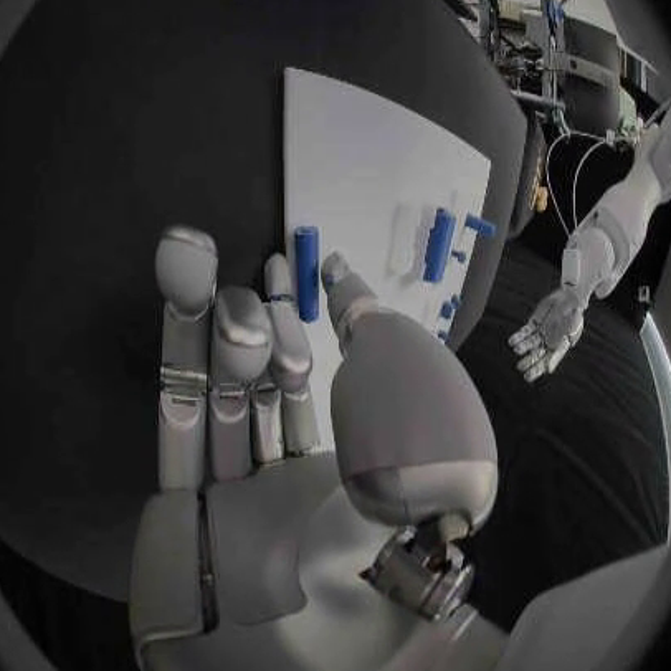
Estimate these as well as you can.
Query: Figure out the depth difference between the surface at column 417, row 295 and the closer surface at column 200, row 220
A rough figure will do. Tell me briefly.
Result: My estimate is 18 cm.
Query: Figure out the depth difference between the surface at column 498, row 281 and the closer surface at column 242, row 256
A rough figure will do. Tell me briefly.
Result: My estimate is 140 cm.
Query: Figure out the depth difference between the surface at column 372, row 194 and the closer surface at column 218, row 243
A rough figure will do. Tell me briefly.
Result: My estimate is 6 cm.
